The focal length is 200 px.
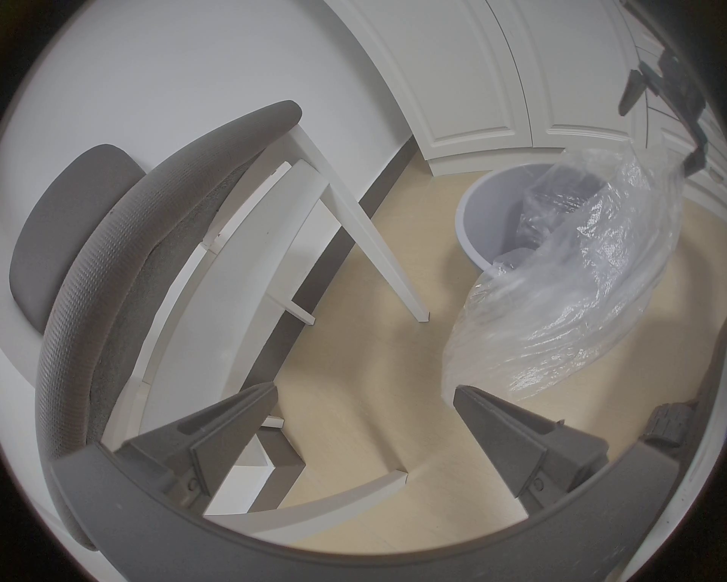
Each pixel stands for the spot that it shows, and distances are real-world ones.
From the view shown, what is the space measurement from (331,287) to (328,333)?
178 millimetres

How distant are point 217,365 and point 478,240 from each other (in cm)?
29.7

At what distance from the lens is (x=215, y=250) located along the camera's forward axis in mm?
377

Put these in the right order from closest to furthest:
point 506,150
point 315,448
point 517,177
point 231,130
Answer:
point 231,130 < point 517,177 < point 315,448 < point 506,150

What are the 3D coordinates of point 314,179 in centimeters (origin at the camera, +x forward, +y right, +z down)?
(17.3, -4.7, -10.9)

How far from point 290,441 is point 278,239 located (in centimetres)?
54.5

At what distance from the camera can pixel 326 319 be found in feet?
1.993

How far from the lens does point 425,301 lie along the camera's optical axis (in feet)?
1.498

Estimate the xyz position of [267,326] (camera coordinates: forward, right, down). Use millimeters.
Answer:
(551, -288, 107)

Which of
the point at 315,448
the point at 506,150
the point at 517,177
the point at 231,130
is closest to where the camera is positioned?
the point at 231,130

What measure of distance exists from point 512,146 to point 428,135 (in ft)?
0.966

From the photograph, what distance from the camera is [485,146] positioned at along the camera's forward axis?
0.491 m

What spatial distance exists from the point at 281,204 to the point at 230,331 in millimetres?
103

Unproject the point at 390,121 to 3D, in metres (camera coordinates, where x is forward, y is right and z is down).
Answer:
(0.778, 0.137, -0.844)

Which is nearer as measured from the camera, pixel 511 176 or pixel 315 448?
pixel 511 176

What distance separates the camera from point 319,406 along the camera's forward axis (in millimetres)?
448

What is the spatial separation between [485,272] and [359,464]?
425 mm

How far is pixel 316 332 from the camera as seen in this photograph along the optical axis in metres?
0.599

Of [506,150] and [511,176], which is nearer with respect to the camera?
[511,176]

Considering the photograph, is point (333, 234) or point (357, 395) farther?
point (333, 234)

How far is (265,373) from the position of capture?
0.561 m

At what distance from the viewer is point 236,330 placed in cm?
10.2

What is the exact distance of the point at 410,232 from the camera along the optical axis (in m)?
0.617
